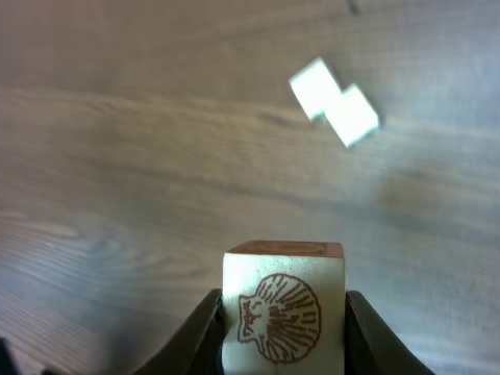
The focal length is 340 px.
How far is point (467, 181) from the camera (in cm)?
24.0
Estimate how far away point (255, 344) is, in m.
0.080
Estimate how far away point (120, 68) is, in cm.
35.5
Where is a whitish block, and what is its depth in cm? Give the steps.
Location: (282, 290)
Endpoints: (223, 307), (344, 307)
Size in pixels = 344 - 223 = 121 px
True size ≈ 2.9 cm
Depth = focal length · true size / size in pixels = 340 · 2.9 / 121 = 8.1 cm
